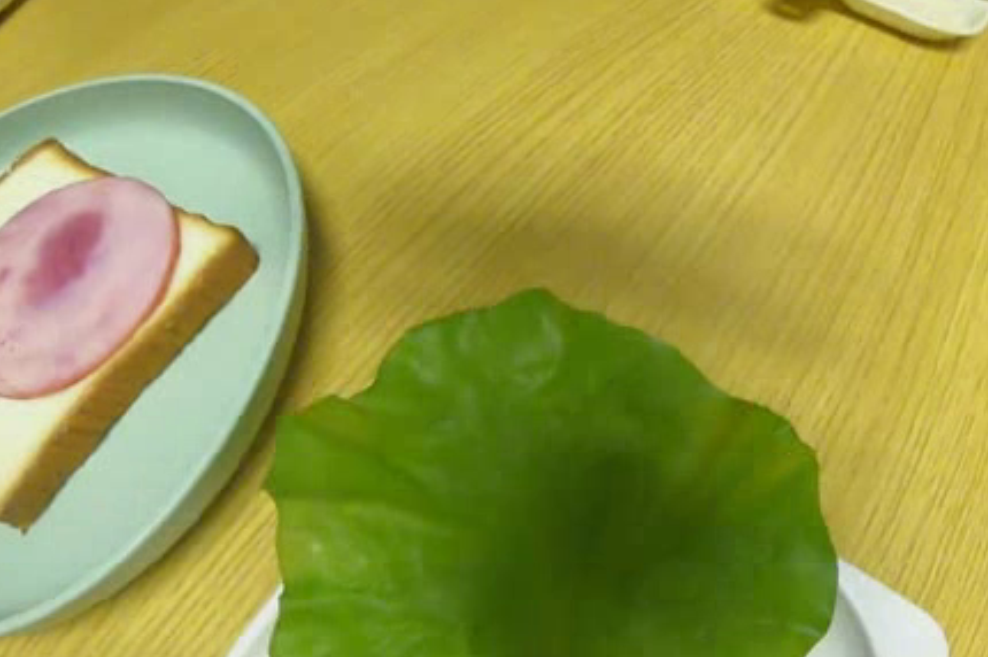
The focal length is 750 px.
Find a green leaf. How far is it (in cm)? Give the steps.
Location: (547, 508)
Edges: (279, 529), (824, 522)
Size in the image = sqrt((824 - 279)^2 + (529 - 522)^2) = 545 px
Actual size ≈ 10.5 cm
Depth = focal length * actual size / size in the image = 750 * 10.5 / 545 = 14.4 cm
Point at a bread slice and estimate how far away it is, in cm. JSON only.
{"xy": [17, 439], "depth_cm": 16.1}
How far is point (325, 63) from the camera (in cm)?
27.0
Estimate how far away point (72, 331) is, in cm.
17.1
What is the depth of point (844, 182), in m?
0.236
